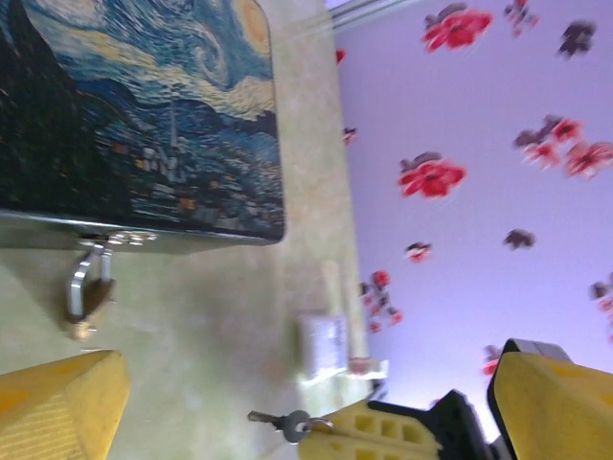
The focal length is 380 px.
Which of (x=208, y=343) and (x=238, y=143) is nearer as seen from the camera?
(x=238, y=143)

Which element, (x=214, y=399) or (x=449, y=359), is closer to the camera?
(x=214, y=399)

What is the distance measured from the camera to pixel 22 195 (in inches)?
4.55

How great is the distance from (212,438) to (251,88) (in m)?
0.26

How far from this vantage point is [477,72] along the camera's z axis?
66.5 cm

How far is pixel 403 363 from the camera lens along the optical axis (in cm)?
68.9

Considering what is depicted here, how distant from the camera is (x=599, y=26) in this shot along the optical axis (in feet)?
1.95

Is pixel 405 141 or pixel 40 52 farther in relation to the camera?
pixel 405 141

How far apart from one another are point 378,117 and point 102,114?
0.66 metres

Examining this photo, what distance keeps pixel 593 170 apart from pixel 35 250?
0.72 metres

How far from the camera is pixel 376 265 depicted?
0.72m

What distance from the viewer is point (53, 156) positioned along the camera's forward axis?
0.13m

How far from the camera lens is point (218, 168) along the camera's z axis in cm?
20.6

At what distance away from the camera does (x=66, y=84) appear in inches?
5.25

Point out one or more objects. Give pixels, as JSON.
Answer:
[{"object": "key", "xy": [272, 419]}]

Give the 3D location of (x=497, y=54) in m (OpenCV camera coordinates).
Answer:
(0.335, -0.308, 0.653)

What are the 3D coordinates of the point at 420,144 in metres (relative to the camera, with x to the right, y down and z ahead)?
(0.212, -0.160, 0.702)

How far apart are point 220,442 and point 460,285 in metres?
0.50
